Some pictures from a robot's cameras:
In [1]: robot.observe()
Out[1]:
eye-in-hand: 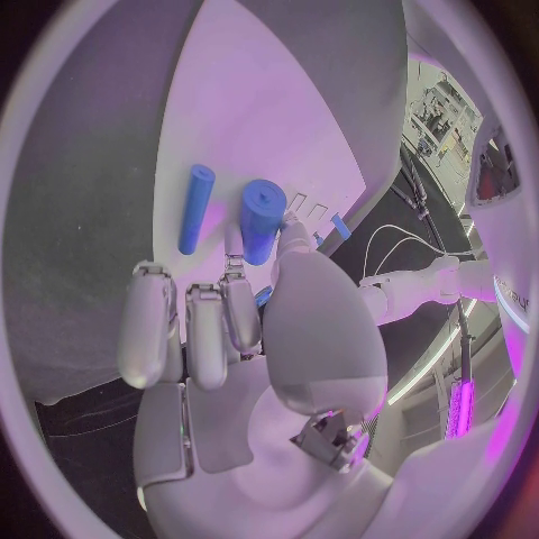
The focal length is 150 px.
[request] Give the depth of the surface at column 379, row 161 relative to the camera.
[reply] 0.24 metres
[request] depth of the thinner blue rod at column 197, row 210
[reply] 0.08 metres
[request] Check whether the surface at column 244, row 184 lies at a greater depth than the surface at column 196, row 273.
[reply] no
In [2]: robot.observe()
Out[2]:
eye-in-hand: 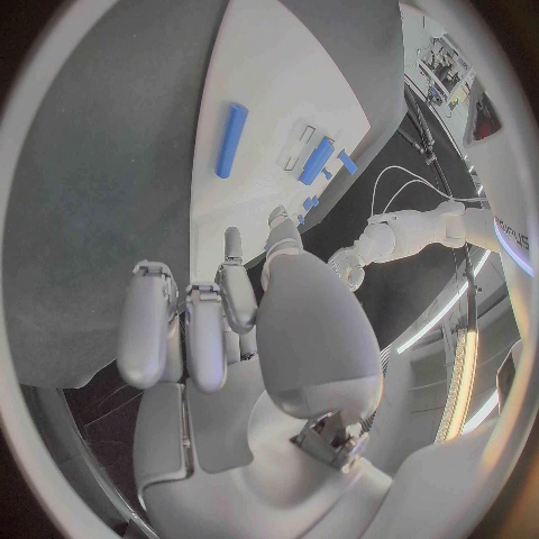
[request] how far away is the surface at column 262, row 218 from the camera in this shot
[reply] 0.27 metres
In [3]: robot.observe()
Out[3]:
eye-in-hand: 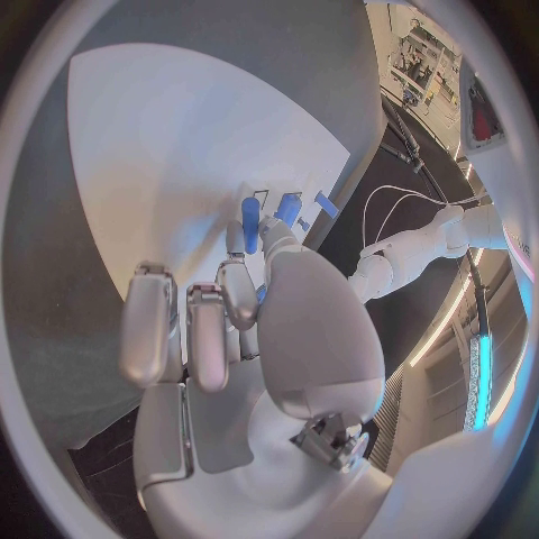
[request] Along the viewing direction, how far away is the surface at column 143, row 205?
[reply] 0.07 metres
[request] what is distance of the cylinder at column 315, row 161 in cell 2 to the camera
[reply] 0.18 metres
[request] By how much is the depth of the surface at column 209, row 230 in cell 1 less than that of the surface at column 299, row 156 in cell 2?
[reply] 0.05 metres
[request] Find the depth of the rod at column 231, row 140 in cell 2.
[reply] 0.09 metres
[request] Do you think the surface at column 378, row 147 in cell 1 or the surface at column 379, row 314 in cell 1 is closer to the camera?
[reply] the surface at column 378, row 147 in cell 1
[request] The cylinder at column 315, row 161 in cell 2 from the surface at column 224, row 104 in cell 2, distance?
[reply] 0.14 metres
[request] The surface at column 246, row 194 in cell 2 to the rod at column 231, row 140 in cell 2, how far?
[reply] 0.09 metres
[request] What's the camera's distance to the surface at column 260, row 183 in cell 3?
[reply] 0.13 metres
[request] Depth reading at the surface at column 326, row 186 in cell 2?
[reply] 0.38 metres
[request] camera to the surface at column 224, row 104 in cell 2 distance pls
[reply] 0.08 metres
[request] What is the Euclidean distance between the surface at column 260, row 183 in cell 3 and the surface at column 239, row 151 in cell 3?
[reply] 0.04 metres
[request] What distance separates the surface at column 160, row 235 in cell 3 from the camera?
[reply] 0.09 metres
